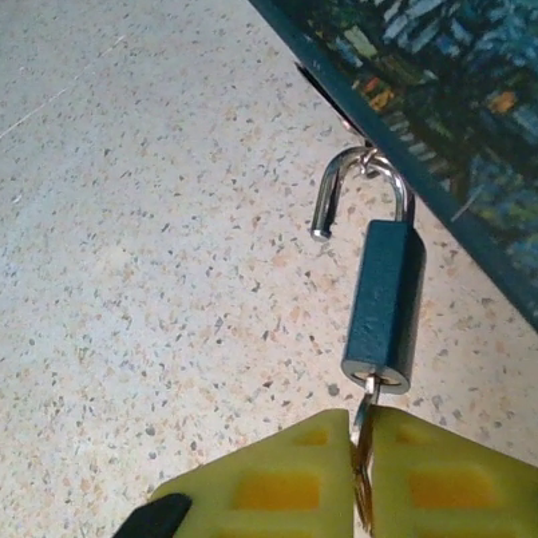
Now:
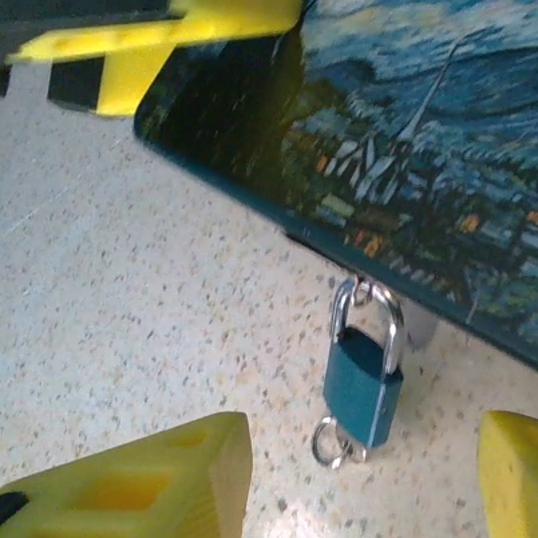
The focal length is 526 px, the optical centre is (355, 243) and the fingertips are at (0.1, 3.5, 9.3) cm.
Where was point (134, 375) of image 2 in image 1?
[147, 270]
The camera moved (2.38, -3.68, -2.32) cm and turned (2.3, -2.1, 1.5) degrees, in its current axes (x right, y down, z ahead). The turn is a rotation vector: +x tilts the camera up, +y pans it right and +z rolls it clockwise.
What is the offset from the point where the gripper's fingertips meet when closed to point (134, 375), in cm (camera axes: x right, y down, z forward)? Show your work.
In image 1: (147, 270)
Lens distortion: small
With the camera's turn undone = (147, 270) rotated by (-2.3, 2.1, -1.5) degrees = (169, 296)
Shift in y = 296 - 375 = -79 px
Pixels from centre = 296 - 243 = 53 px
Depth = (focal length · move down - pixels from centre · move ahead) / shift = (526 · (-3.68) - 53 · (-2.32)) / (-79) = (-1935.68 - (-122.96)) / (-79) = -1812.72 / (-79) = 22.9 cm
Right of the camera = (x - centre x) · depth / focal length = (134 - 355) · 22.9 / 526 = -9.6 cm
Down from the camera = (y - centre y) · depth / focal length = (375 - 243) · 22.9 / 526 = 5.7 cm
Offset = (right, down, depth) - fingertips = (-9.6, 5.7, 22.9) - (0.1, 3.5, 9.3) = (-9.7, 2.2, 13.6) cm
Between the fingers? no
